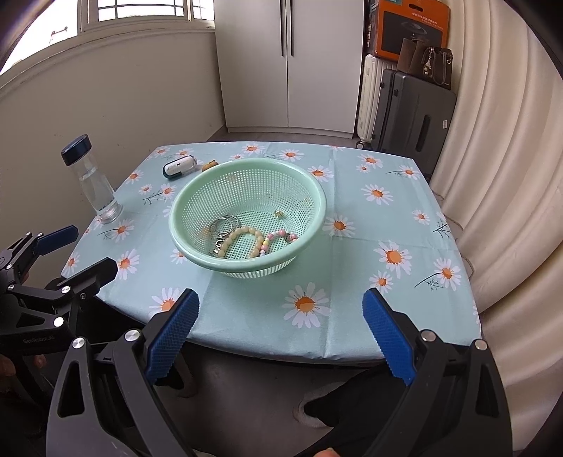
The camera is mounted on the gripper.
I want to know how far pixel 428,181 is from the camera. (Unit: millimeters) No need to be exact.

About 1070 mm

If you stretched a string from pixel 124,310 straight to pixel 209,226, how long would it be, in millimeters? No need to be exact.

About 198 mm

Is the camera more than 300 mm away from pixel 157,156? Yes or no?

Yes

